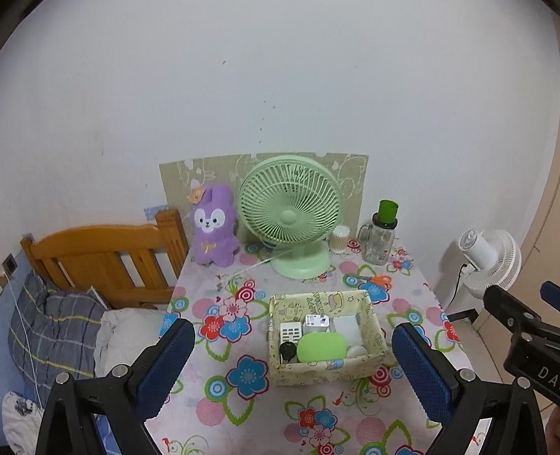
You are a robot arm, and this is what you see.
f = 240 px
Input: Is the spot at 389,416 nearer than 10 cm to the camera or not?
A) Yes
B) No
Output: B) No
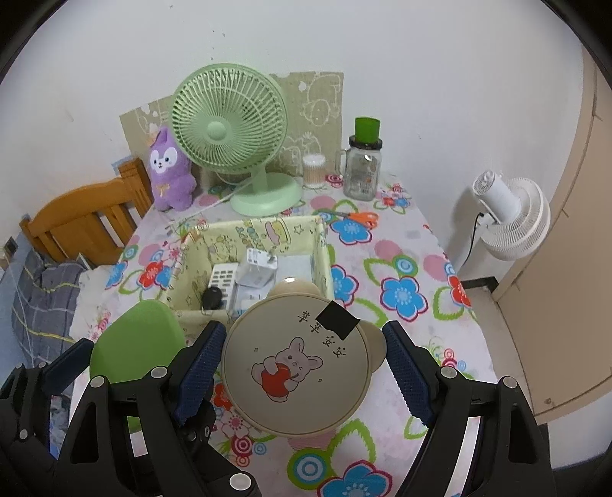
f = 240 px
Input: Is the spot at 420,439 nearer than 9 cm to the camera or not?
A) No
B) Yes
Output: A) No
